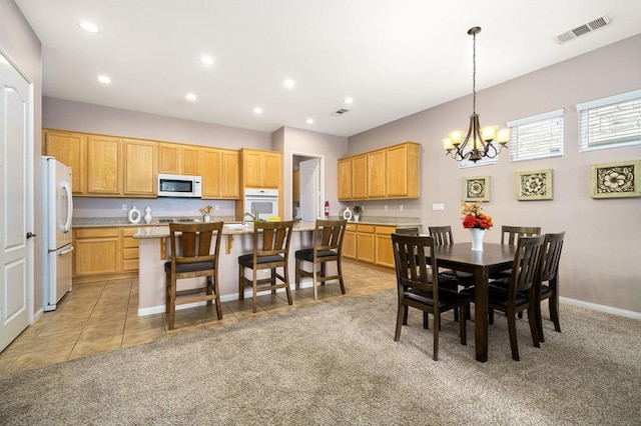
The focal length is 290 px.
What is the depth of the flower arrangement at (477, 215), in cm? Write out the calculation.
Opposite edges: (461, 218), (492, 218)
True size ≈ 30.0 cm
Size in pixels = 492 − 461 = 31 px
Depth = focal length × true size ÷ size in pixels = 290 × 30.0 ÷ 31 = 280.6 cm
